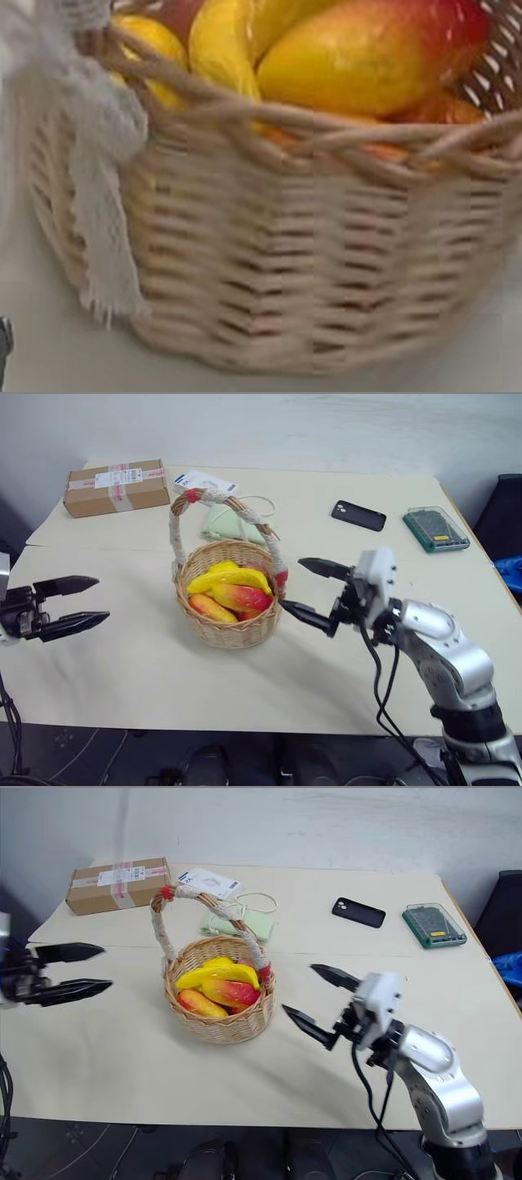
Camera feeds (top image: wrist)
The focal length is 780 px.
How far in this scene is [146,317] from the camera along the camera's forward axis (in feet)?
0.775

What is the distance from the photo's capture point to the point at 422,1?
0.925ft

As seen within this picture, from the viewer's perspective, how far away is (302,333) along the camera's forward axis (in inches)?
9.12

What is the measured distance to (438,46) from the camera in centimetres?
27.9

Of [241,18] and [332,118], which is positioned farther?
[241,18]

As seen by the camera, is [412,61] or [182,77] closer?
[182,77]

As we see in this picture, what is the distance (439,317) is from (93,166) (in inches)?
4.93

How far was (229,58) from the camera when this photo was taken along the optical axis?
25.6 cm

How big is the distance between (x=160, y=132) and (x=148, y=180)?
16 mm

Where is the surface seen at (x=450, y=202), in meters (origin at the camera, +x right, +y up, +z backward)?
(0.050, -0.002, -0.214)

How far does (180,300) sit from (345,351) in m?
0.054

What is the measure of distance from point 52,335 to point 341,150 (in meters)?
0.129

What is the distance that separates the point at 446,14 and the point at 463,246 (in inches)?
3.63

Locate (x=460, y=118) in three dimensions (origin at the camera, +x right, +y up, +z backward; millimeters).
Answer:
(71, 27, -293)

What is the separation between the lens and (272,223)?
20.5cm

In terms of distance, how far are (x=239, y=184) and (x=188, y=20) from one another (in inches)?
5.49

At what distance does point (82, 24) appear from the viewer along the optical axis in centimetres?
18.9

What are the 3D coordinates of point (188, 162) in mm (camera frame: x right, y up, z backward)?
(-19, 8, -198)

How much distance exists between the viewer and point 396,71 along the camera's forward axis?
27.1 centimetres

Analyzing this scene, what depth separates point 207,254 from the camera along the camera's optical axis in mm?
217

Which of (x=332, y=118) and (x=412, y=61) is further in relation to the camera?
(x=412, y=61)
